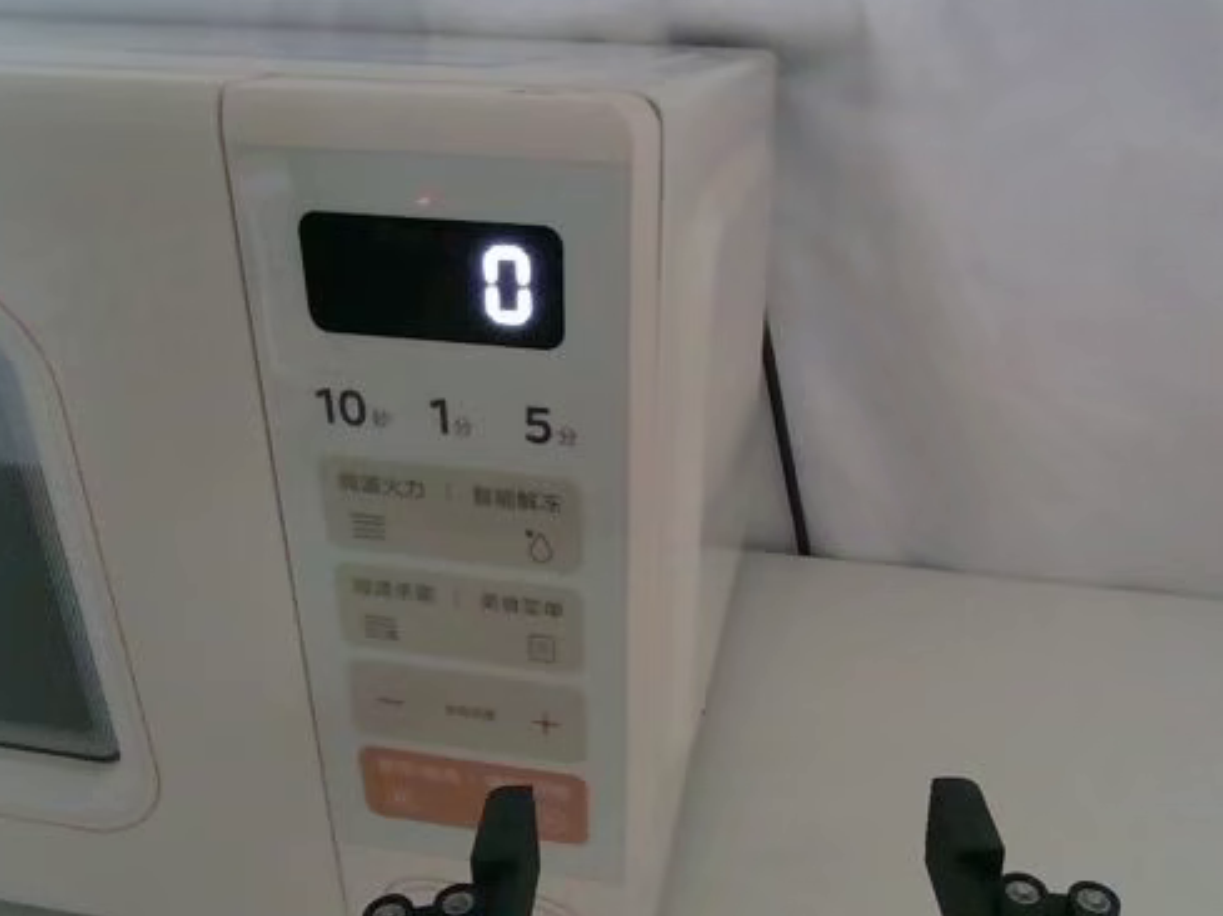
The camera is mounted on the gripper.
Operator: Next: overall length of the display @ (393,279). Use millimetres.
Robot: Approximately 51 millimeters.
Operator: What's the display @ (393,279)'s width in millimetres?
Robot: Around 23 millimeters, I'd say.
